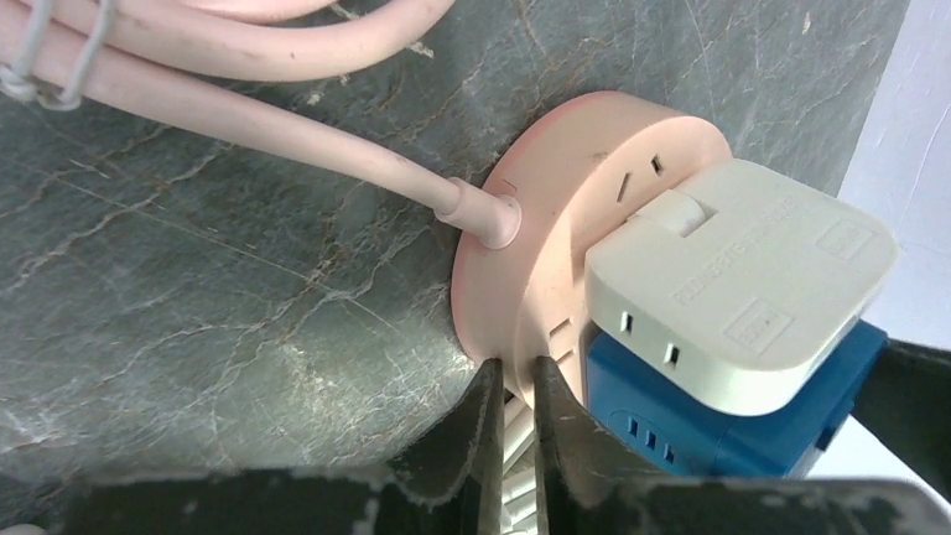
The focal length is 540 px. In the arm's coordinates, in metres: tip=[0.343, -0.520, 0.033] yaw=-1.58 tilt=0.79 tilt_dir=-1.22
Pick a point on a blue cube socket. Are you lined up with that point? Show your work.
Blue cube socket: at (702, 442)
Spot straight below the gripper: (468, 330)
Gap right in the picture ≈ 0.015 m
Gap up in the picture ≈ -0.002 m
Picture right, in the arm's axes = (cos(yaw), sin(yaw)) = (cos(-1.58), sin(-1.58)) = (-0.009, -1.000)
Picture up, in the arm's axes = (-sin(yaw), cos(yaw)) = (1.000, -0.009)
Move = gap right × picture right + gap up × picture up = 0.015 × (-0.009, -1.000) + (-0.002) × (1.000, -0.009) = (-0.002, -0.015) m
Goal = tip + move = (0.343, -0.520) + (-0.002, -0.015) = (0.341, -0.535) m
Distance to move = √((-0.002)² + (-0.015)²) = 0.015 m
Lined up (within 0.02 m)? 0.015 < 0.02, so yes
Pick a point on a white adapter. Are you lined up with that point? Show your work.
White adapter: at (739, 271)
Spot straight below the gripper: (468, 330)
Gap right in the picture ≈ 0.034 m
Gap up in the picture ≈ 0.035 m
Picture right, in the arm's axes = (cos(yaw), sin(yaw)) = (cos(-1.58), sin(-1.58)) = (-0.009, -1.000)
Picture up, in the arm's axes = (-sin(yaw), cos(yaw)) = (1.000, -0.009)
Move = gap right × picture right + gap up × picture up = 0.034 × (-0.009, -1.000) + 0.035 × (1.000, -0.009) = (0.035, -0.034) m
Goal = tip + move = (0.343, -0.520) + (0.035, -0.034) = (0.378, -0.554) m
Distance to move = √(0.035² + (-0.034)²) = 0.049 m
Lined up (within 0.02 m)? 0.049 ≥ 0.02, so no
